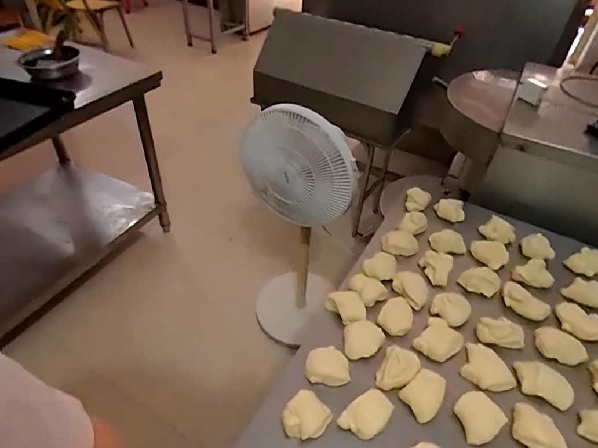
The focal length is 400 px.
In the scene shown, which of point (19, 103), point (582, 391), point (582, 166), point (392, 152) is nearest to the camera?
point (582, 391)

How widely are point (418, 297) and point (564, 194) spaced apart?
0.474 meters

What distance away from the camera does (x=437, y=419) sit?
57.4cm

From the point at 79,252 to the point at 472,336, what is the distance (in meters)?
1.633

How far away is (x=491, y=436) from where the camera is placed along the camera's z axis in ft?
1.803

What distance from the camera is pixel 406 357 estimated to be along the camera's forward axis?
613mm

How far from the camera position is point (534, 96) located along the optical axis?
1.074m

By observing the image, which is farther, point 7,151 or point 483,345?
point 7,151

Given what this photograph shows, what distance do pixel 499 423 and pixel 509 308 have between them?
251mm

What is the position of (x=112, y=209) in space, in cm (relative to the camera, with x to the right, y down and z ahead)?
(-90.5, -7.2, 193.3)

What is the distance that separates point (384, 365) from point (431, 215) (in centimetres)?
43.7

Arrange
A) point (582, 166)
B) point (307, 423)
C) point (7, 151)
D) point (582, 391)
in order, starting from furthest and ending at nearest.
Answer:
point (7, 151), point (582, 166), point (582, 391), point (307, 423)

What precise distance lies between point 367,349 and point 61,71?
1.673 metres

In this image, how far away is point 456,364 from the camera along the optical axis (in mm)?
648

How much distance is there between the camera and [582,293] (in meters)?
0.772

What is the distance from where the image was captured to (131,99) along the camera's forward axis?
1.596 metres

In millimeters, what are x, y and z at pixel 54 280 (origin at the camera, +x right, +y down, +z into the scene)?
(-1071, 247, 1742)

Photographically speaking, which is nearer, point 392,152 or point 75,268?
point 75,268

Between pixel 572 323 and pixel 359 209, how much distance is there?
4.683 ft

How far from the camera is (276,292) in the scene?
172.3cm

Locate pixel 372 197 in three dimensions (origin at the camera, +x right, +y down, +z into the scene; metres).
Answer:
(0.388, -0.138, 2.091)

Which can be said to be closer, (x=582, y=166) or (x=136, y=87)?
(x=582, y=166)

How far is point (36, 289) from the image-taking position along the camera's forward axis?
1.739 m
